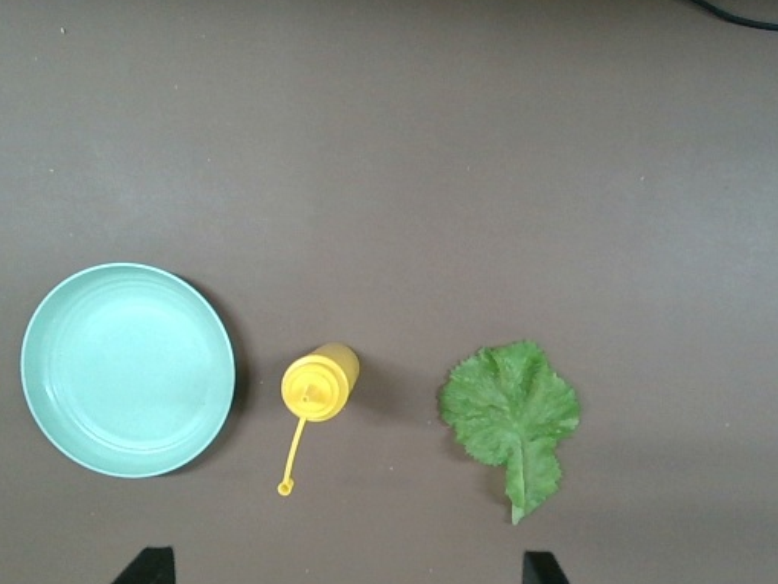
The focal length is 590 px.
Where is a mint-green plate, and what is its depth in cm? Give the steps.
Pixel: (126, 363)
Opposite edges: (128, 263), (128, 476)
Span in pixels = 476 - 263 = 213 px
Actual span ~ 19.7 cm
Distance from the camera = focal length * actual span / span in pixels = 590 * 19.7 / 213 = 54.6 cm
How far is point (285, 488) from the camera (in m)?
0.443
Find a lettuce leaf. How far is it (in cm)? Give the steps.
Pixel: (509, 408)
Opposite edges: (474, 355), (558, 478)
Span in pixels = sqrt((558 - 474)**2 + (478 - 355)**2) = 149 px
Actual span ~ 14.2 cm
Distance from the camera = focal length * actual span / span in pixels = 590 * 14.2 / 149 = 56.2 cm
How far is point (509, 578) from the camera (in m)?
0.576
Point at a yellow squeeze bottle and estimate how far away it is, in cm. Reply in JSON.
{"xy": [320, 378], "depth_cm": 40.8}
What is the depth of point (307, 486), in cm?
57.2
